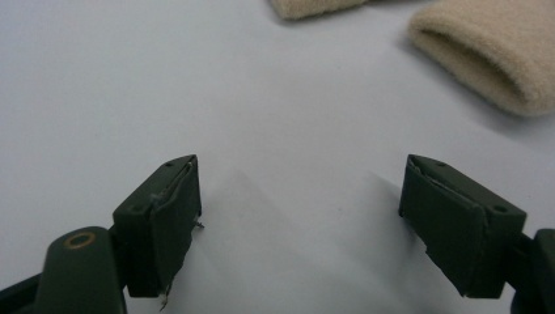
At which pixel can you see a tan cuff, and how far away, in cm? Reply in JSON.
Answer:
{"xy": [483, 52], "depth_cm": 11.9}

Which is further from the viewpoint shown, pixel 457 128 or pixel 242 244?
pixel 457 128

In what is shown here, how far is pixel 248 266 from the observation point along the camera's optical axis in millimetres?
98

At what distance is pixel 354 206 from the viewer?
108 mm

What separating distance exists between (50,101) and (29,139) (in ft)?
0.070

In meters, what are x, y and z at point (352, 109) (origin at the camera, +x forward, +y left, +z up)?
(0.130, -0.034, 0.022)

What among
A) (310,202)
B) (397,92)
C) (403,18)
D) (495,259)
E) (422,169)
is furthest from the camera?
(403,18)

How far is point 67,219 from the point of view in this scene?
0.107 m

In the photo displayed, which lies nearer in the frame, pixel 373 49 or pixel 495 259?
pixel 495 259

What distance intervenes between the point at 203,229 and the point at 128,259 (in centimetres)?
4.1

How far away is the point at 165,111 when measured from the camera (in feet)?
0.427

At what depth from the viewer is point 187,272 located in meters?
0.097

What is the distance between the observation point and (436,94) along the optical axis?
0.134 meters

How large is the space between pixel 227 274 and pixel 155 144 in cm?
6.3

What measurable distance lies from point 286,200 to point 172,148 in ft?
0.176

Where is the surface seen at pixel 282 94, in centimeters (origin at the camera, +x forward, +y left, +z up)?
(13.4, -0.2, 2.9)

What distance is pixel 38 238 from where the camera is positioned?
0.340 feet

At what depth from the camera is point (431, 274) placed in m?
0.097
